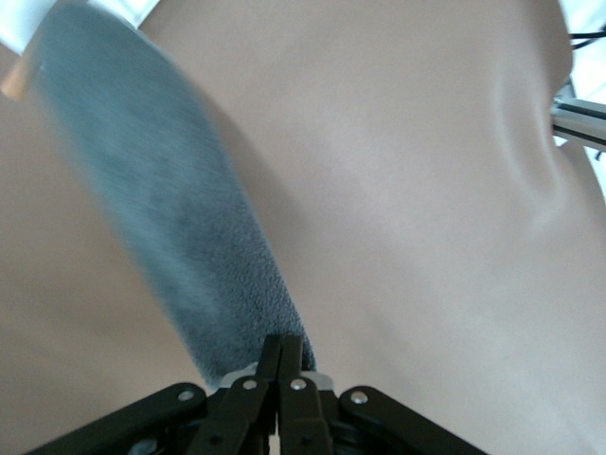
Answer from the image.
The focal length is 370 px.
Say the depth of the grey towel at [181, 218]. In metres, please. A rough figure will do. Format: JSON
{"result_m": 0.21}
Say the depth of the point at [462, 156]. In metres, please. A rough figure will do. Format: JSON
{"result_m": 0.51}
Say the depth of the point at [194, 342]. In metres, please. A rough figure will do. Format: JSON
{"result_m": 0.20}
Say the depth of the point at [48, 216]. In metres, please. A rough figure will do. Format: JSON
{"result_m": 0.44}
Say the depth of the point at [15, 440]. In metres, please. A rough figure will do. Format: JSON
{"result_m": 0.59}
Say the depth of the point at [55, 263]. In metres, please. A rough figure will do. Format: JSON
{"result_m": 0.47}
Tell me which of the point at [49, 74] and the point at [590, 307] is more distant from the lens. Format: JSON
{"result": "point at [590, 307]"}
